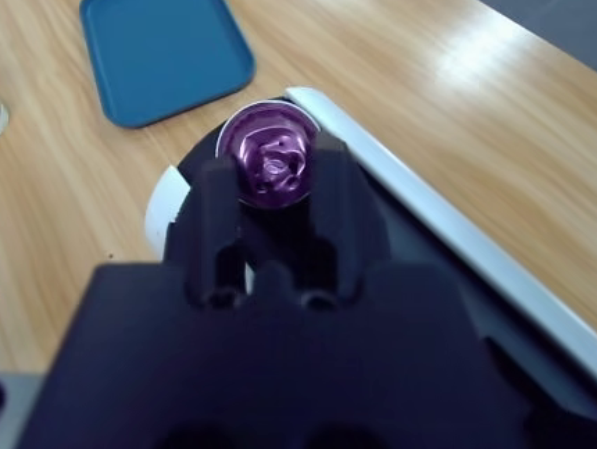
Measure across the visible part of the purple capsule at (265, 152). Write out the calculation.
Physical size ≈ 3.2 cm
Opposite edges: (257, 207), (273, 100)
Apparent size = sqrt((273 - 257)^2 + (207 - 100)^2) = 108 px
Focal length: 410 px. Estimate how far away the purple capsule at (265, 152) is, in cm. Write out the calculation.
Depth = focal length * physical size / apparent size = 410 * 3.2 / 108 = 12.1 cm
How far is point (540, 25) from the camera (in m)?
1.453
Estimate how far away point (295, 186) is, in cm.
11.9
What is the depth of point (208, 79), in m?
0.453
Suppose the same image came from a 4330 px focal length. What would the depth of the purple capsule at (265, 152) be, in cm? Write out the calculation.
Depth = focal length * physical size / apparent size = 4330 * 3.2 / 108 = 128.3 cm
